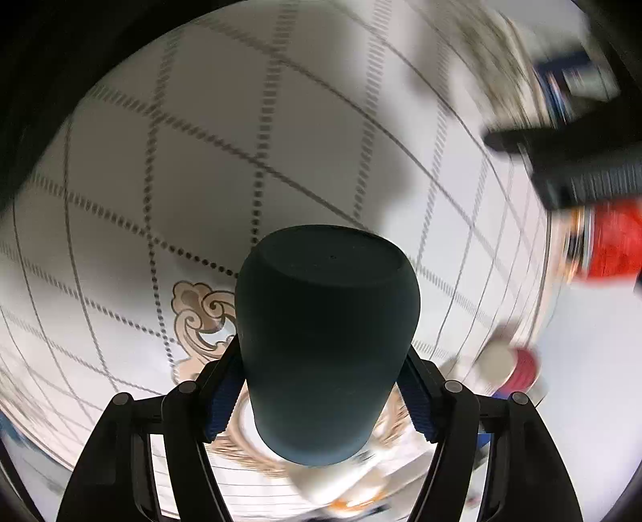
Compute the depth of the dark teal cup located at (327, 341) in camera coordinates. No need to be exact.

Approximately 65 mm

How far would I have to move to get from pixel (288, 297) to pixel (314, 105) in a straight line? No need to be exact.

Approximately 105 mm

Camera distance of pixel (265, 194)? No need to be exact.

Approximately 121 mm

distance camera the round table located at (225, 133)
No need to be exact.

Approximately 102 mm

